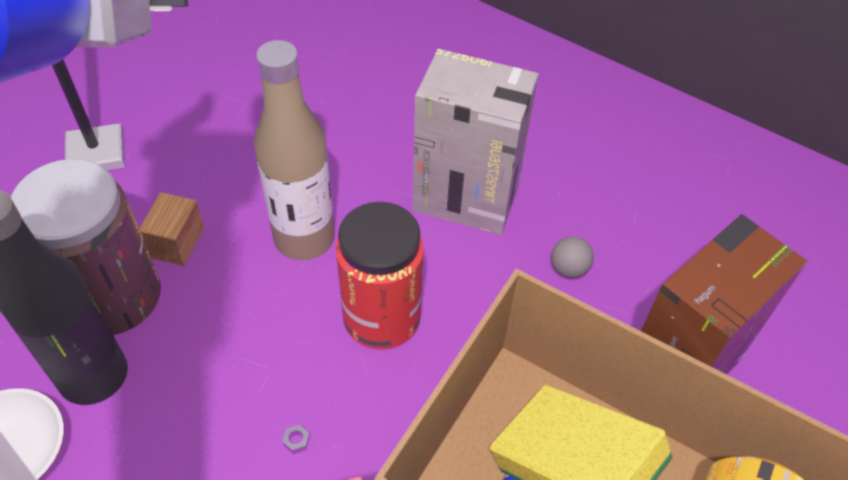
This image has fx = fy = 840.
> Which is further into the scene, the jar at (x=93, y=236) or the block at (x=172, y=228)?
The block.
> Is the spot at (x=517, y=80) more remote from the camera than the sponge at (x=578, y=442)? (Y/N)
Y.
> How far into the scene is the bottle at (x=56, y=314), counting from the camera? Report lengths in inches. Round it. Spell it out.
Twenty-four inches.
